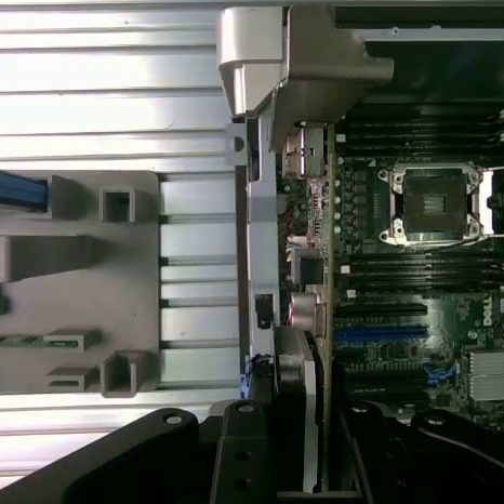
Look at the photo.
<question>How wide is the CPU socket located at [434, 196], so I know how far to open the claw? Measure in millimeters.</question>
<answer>79</answer>
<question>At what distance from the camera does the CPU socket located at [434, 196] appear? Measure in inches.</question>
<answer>15</answer>
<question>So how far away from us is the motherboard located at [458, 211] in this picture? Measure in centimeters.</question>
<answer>39</answer>
